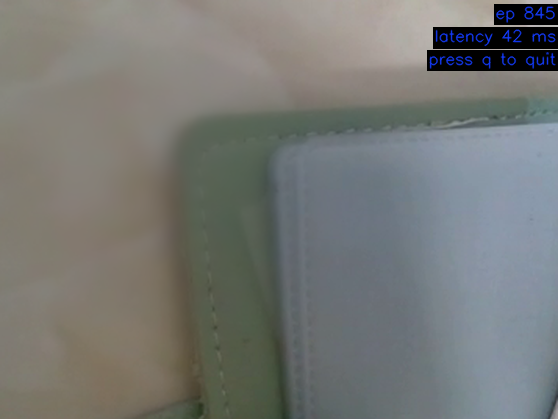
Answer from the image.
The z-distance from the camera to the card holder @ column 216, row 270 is 89 millimetres.
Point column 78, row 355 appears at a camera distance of 87 millimetres.
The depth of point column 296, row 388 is 92 millimetres.
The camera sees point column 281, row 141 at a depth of 89 millimetres.
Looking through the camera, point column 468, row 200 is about 94 millimetres away.
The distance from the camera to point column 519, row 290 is 100 millimetres.
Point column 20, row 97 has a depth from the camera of 81 millimetres.
